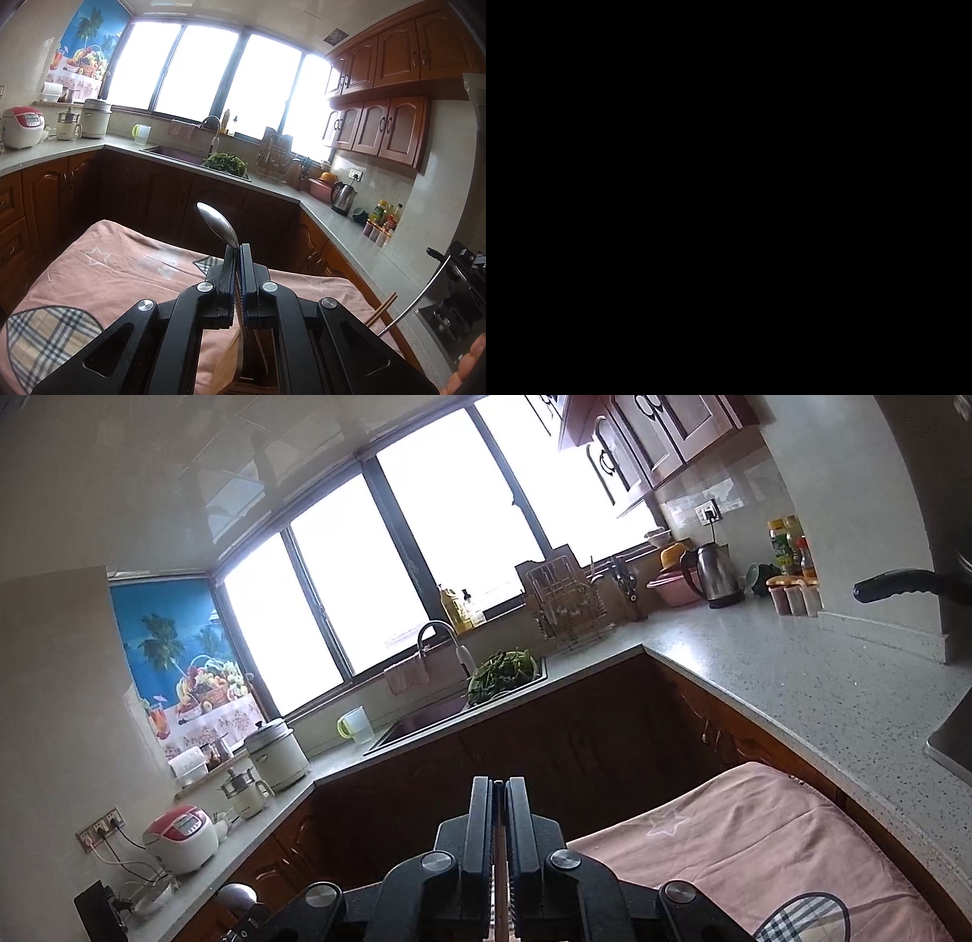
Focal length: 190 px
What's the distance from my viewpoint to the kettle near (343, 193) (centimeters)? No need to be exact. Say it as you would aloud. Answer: One hundred thirty-two centimetres
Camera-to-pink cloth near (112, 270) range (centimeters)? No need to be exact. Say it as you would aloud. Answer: Thirty centimetres
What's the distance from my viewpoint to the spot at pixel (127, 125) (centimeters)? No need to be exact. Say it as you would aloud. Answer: One hundred fifty-three centimetres
